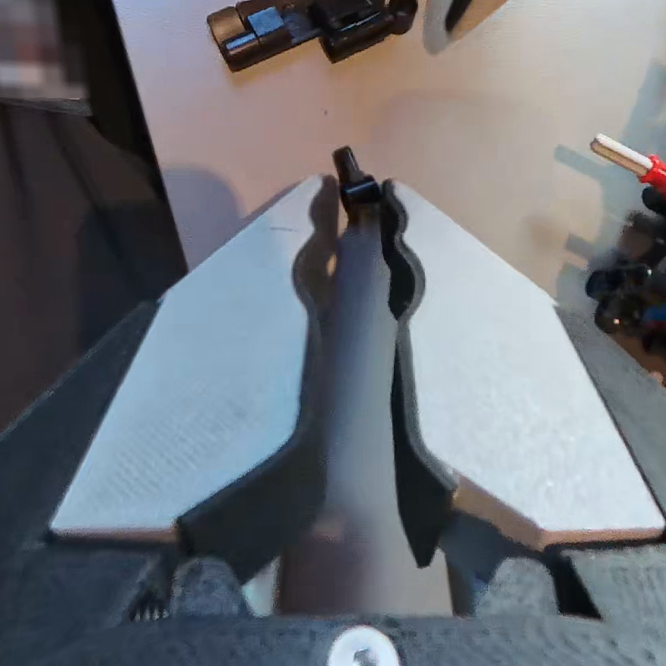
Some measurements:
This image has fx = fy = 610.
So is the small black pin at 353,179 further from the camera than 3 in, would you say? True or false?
True

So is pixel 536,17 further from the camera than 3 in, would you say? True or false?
True

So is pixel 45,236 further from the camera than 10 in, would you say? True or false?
False

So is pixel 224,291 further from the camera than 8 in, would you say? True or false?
False

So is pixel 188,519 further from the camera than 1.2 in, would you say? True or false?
True

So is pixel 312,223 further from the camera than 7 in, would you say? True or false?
False

